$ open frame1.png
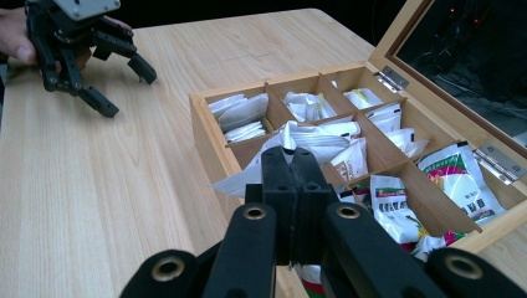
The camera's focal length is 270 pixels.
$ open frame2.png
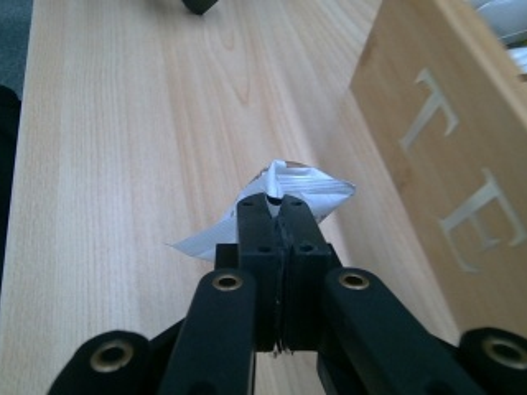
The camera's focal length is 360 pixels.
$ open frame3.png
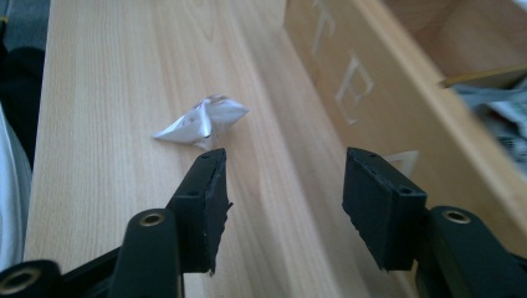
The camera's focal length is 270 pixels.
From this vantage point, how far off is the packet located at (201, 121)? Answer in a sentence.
The range from the camera to the packet located at (201, 121) is 5.5 inches.
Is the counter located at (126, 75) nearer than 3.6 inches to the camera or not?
nope
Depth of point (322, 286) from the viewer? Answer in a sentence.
The distance from the camera to point (322, 286) is 5.3 inches.
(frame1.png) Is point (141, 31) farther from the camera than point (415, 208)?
yep
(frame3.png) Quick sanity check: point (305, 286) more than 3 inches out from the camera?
yep
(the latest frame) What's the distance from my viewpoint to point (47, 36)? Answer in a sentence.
Relative to the camera, point (47, 36) sits at a depth of 8.5 inches.
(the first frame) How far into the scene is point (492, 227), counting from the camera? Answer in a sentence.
The distance from the camera to point (492, 227) is 7.7 inches.
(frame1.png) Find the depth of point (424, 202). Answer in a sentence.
The z-distance from the camera to point (424, 202) is 8.9 inches.
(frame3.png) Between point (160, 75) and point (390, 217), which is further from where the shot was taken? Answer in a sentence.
Of the pair point (390, 217) and point (160, 75), the one farther out is point (160, 75).
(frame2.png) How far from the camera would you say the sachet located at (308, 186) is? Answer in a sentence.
The sachet located at (308, 186) lies at roughly 4.9 inches from the camera.
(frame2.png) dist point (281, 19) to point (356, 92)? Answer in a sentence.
The distance separating point (281, 19) and point (356, 92) is roughly 3.3 inches.
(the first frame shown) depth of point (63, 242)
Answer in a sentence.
The estimated depth of point (63, 242) from the camera is 9.1 inches.
